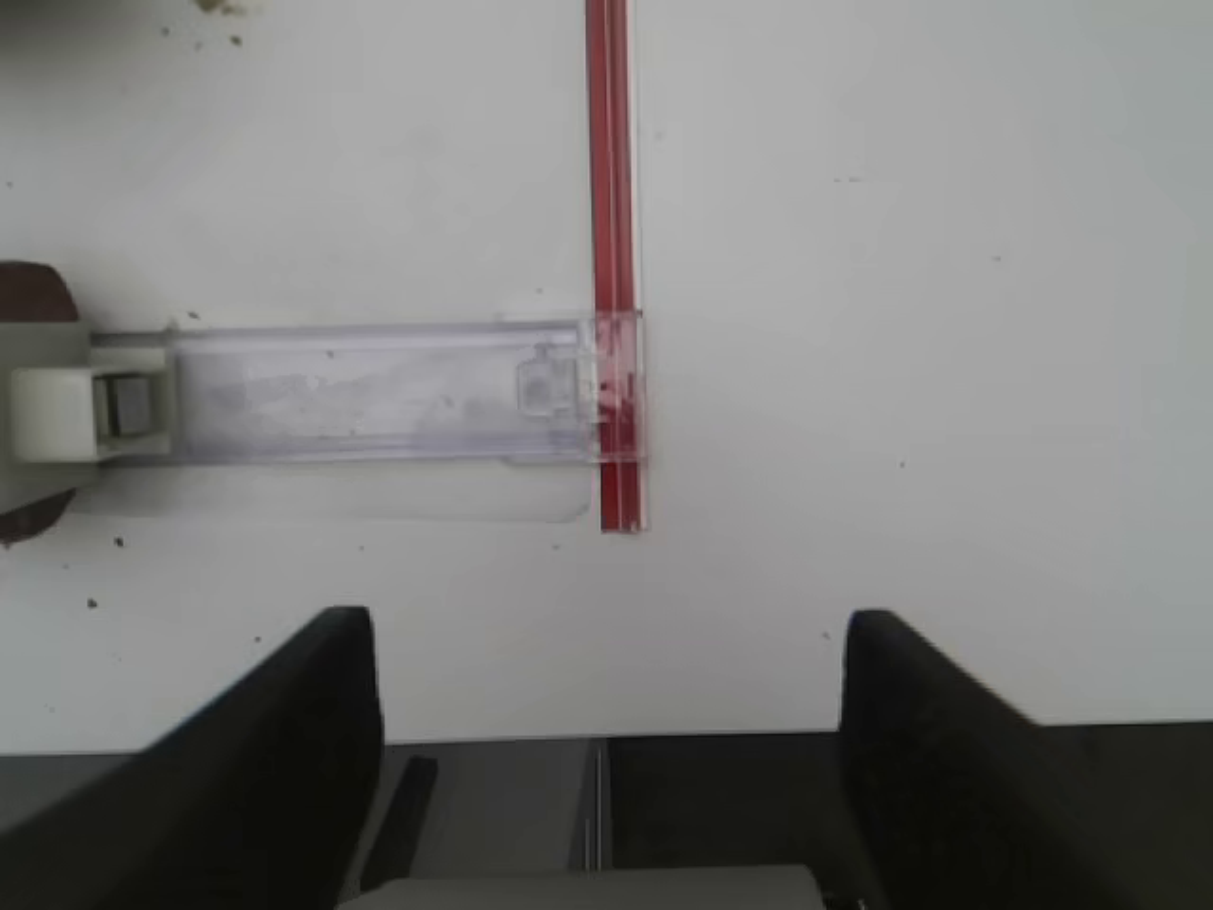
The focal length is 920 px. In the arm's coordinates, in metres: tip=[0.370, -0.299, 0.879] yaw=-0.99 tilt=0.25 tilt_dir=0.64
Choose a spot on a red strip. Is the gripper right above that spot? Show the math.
Red strip: at (613, 435)
Where the gripper would land: (613, 491)
Error right in the picture ≈ 0.000 m
Error up in the picture ≈ 0.016 m
Picture right, in the arm's axes = (cos(yaw), sin(yaw)) = (cos(-0.99), sin(-0.99)) = (0.549, -0.836)
Picture up, in the arm's axes = (-sin(yaw), cos(yaw)) = (0.836, 0.549)
Move = error right · picture right + error up · picture up = 0.000 · (0.549, -0.836) + 0.016 · (0.836, 0.549) = (0.013, 0.009) m
Target = tip + move = (0.370, -0.299) + (0.013, 0.009) = (0.383, -0.290) m
Length of the move = √(0.013² + 0.009²) = 0.016 m
Lined up (within 0.02 m)? 0.016 < 0.02, so yes
